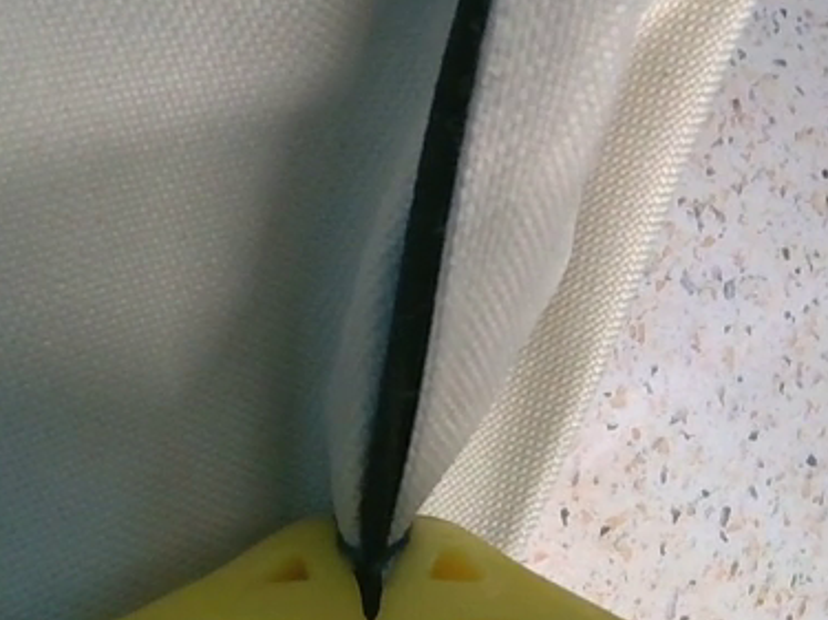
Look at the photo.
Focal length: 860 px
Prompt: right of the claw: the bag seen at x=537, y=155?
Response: Yes.

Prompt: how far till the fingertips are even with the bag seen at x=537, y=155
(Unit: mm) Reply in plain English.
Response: For the fingertips to be even with the bag seen at x=537, y=155, the arm must advance 15 mm.

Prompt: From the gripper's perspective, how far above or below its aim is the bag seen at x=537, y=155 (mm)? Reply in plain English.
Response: In the wrist view, the vertical jog that puts the tool tip in line with the bag seen at x=537, y=155 is 43 mm up.

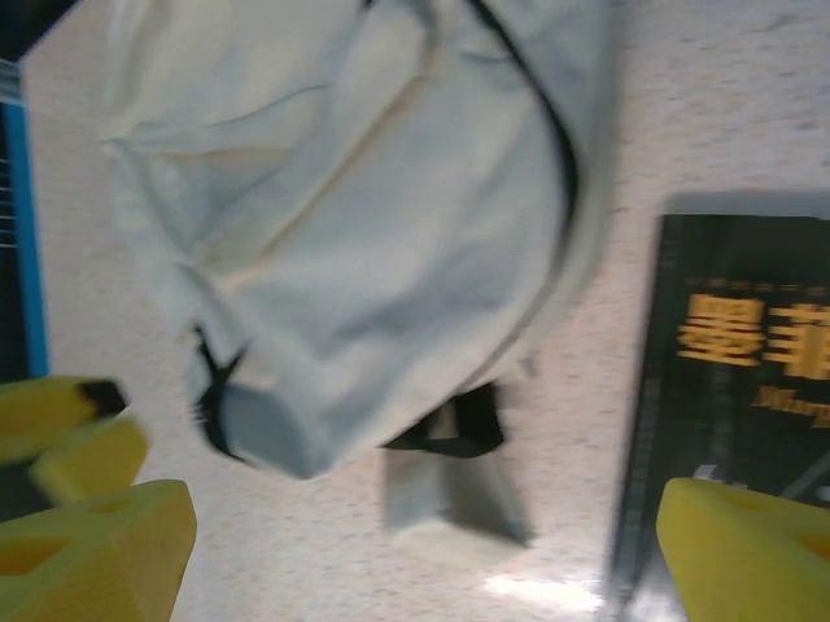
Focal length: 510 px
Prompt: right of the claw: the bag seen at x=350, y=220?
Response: No.

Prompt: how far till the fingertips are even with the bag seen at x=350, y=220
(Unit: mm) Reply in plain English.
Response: For the fingertips to be even with the bag seen at x=350, y=220, the arm must advance 224 mm.

